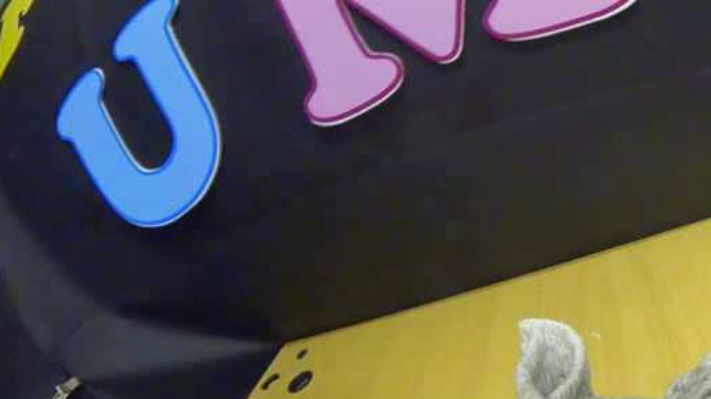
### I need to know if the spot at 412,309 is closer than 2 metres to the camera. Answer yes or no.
yes

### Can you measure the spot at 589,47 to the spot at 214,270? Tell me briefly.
Close to 0.649 metres.

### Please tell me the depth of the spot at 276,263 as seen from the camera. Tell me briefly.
Estimated at 0.685 metres.

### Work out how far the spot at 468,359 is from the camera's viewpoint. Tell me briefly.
The camera is 0.497 metres from the spot at 468,359.

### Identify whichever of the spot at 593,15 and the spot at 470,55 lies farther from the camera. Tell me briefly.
The spot at 470,55 is deeper.

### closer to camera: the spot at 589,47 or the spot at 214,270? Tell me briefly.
The spot at 589,47 is closer.

